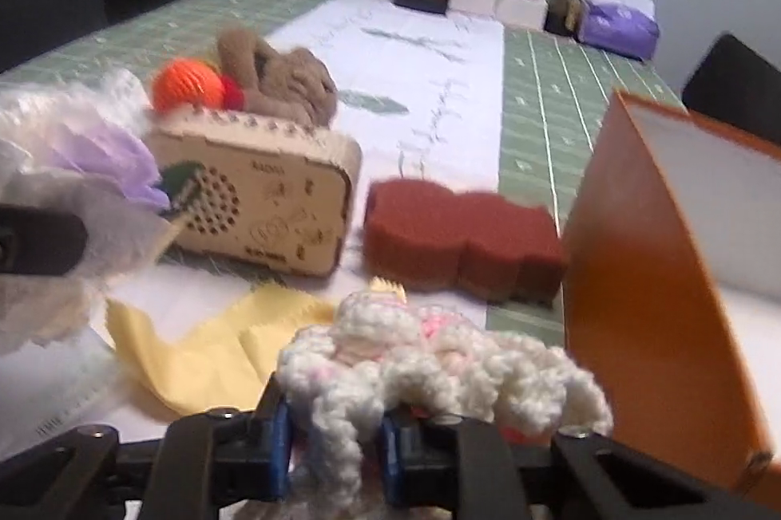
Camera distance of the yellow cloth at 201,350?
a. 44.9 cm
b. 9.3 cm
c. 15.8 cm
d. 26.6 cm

d

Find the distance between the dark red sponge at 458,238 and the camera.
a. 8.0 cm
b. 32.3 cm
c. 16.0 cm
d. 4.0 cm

b

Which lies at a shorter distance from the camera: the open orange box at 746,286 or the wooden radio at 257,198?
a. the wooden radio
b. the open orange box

a

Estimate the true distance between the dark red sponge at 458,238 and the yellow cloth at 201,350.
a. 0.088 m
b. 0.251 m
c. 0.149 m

c

